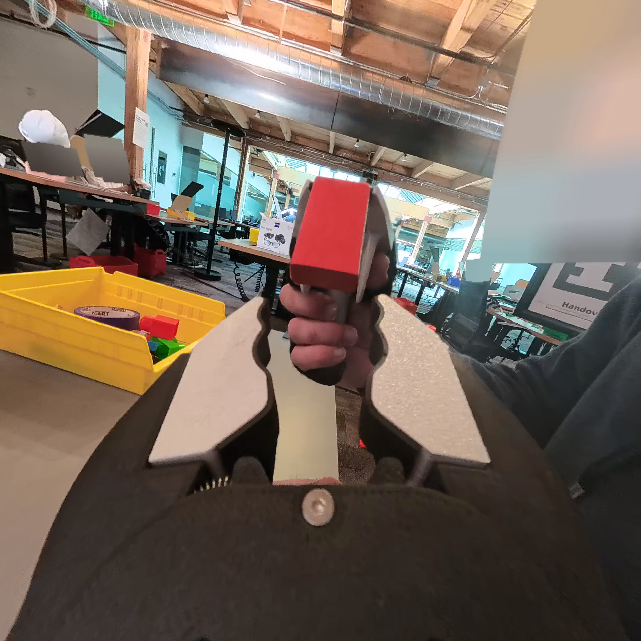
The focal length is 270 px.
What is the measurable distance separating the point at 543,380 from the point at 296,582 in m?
0.38

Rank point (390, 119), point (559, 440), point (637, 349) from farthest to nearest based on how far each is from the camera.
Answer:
1. point (390, 119)
2. point (559, 440)
3. point (637, 349)

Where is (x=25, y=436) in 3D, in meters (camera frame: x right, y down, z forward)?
(-0.318, 0.126, 0.290)

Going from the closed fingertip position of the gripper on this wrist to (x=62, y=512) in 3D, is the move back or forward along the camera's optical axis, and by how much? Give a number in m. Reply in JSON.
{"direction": "back", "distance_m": 0.091}

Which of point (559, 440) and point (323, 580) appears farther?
point (559, 440)

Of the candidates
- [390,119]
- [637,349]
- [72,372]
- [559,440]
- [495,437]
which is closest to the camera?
[495,437]

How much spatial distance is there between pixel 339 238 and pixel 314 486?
0.10 metres

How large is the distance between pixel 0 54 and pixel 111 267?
626.1cm

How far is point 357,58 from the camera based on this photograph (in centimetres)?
340.7

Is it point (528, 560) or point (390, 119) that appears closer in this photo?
point (528, 560)

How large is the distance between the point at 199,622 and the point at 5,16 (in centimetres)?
846.6

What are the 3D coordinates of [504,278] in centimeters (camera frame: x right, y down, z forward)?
(284.2, -65.1, 414.3)

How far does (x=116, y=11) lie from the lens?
9.774 ft

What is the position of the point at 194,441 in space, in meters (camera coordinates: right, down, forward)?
(-0.030, 0.029, 0.064)

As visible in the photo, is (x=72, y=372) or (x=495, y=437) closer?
(x=495, y=437)

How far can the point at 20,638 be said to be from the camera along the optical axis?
39 mm

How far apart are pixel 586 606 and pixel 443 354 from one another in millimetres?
58

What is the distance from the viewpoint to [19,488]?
0.24 metres

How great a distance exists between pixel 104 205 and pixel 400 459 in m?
2.87

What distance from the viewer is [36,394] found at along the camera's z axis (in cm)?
34.5

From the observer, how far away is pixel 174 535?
45 millimetres

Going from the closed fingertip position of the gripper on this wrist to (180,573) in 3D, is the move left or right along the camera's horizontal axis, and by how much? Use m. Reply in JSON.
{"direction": "left", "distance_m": 0.022}

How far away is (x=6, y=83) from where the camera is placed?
4.91 meters

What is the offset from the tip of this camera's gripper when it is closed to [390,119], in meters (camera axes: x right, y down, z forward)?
(0.956, -2.730, 3.515)

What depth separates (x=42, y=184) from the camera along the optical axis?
178.1 centimetres

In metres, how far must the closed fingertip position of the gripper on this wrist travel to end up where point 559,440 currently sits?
0.28

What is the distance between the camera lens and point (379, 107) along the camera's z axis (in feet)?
11.88
